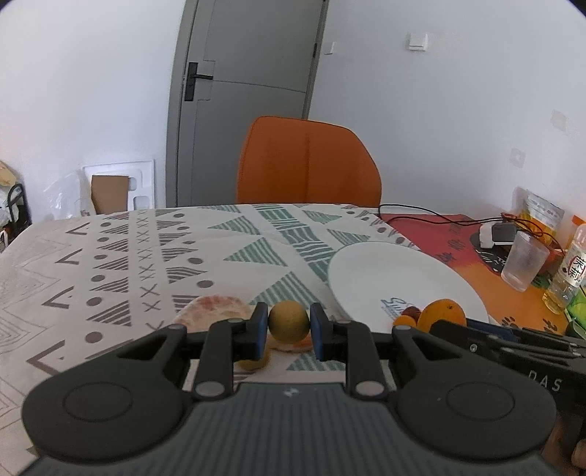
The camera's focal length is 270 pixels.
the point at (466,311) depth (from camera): 28 centimeters
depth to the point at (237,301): 26 centimeters
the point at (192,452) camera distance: 4 centimeters
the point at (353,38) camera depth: 115 centimeters
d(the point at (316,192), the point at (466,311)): 62 centimeters
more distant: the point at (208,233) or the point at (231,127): The point at (231,127)
